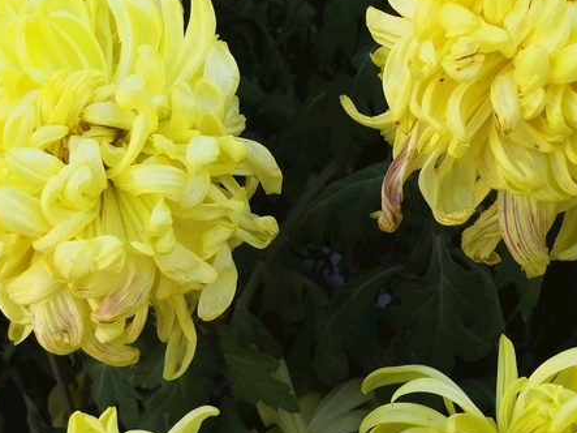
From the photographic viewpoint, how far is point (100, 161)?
0.29 meters

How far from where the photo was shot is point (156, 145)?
300mm

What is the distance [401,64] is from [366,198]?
4.8 inches

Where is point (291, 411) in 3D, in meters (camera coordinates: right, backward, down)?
(0.00, -0.40, 0.09)

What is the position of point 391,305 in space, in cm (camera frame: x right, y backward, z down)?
(6, -52, 5)

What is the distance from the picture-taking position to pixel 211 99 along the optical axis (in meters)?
0.32

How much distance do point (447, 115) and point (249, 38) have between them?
31 centimetres

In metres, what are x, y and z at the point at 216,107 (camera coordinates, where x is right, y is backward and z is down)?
(-0.03, -0.32, -0.04)

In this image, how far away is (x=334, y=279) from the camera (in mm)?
661

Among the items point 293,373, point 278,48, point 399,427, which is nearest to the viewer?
point 399,427

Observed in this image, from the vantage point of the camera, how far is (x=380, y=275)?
0.50 metres

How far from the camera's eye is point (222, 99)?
325mm

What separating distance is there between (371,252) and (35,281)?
0.34 m

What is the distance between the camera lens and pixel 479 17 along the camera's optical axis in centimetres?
34

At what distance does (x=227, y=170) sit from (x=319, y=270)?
14.4 inches

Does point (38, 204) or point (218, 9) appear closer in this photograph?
point (38, 204)

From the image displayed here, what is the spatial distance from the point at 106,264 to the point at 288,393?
141 mm

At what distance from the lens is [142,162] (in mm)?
303

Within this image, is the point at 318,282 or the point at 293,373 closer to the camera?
the point at 293,373

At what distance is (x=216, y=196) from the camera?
31cm

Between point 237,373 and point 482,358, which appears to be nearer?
point 237,373

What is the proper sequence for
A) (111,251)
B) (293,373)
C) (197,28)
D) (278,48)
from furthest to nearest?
(278,48) → (293,373) → (197,28) → (111,251)

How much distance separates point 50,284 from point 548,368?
0.70ft
